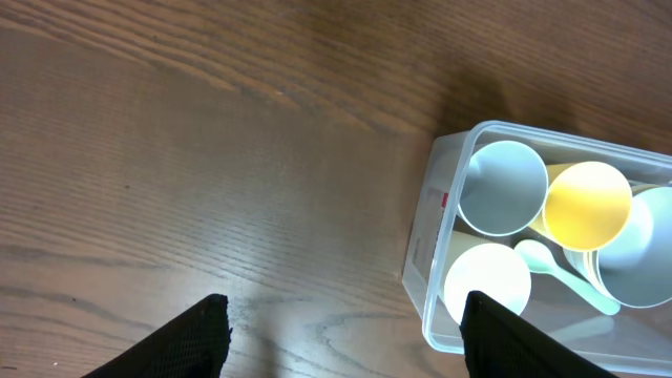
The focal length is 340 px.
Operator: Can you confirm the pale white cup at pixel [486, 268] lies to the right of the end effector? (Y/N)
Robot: Y
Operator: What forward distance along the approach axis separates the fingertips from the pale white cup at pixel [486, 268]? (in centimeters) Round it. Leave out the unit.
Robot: 15
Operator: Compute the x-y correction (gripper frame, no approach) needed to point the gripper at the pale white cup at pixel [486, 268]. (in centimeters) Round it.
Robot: 12 to the right, 11 down
